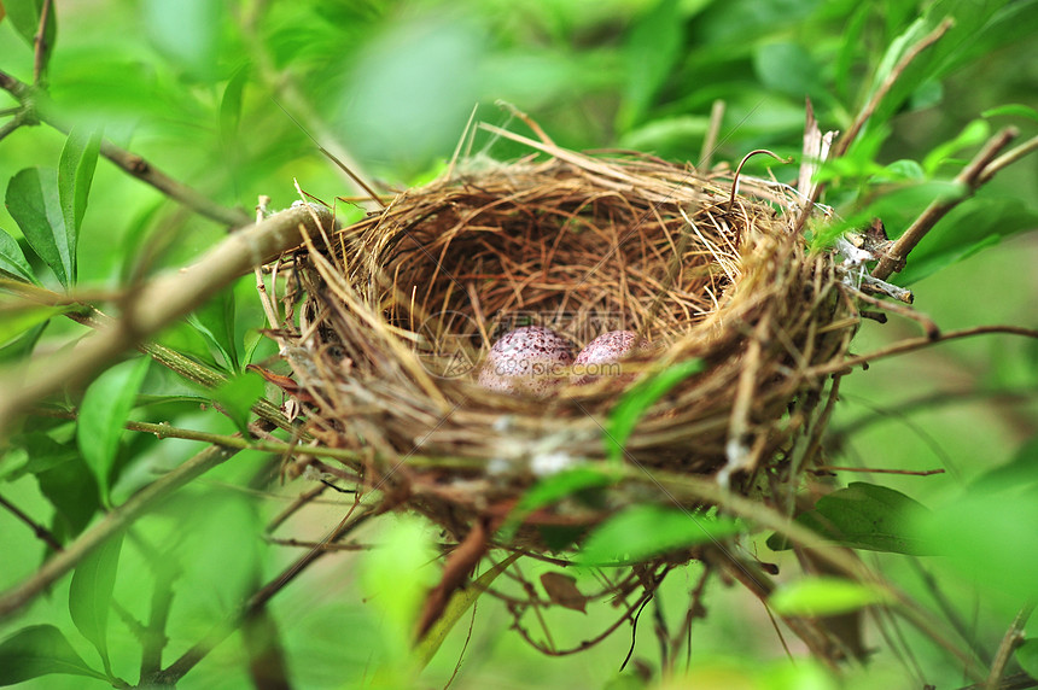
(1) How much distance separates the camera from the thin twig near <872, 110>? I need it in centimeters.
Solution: The depth is 17.0 centimeters.
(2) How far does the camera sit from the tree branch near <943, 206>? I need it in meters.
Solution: Close to 0.159 meters.
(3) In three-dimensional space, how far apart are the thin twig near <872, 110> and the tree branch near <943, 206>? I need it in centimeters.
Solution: About 2.5 centimeters, straight-line.
